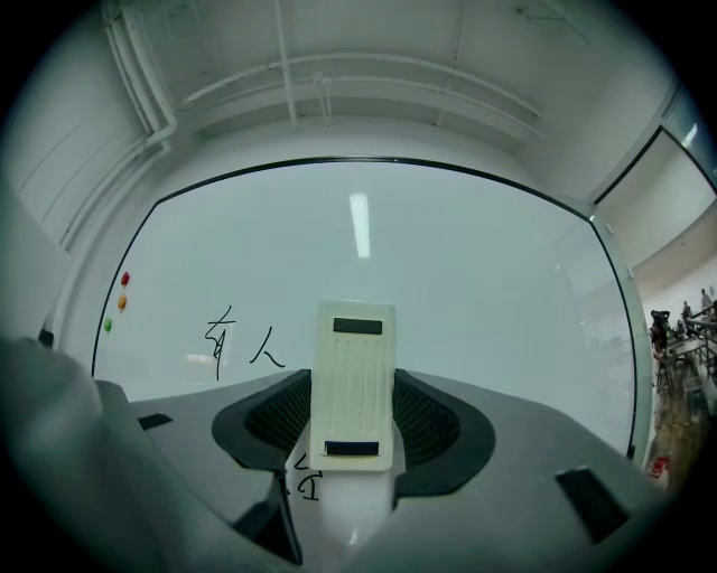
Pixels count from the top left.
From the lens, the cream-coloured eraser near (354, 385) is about 4 in away.
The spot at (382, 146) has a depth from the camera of 37 in.
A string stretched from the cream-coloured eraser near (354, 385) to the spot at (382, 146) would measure 53 in.
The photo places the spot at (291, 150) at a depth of 36 in.
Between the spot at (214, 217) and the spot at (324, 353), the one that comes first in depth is the spot at (324, 353).
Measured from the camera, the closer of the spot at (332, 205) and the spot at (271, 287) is the spot at (271, 287).
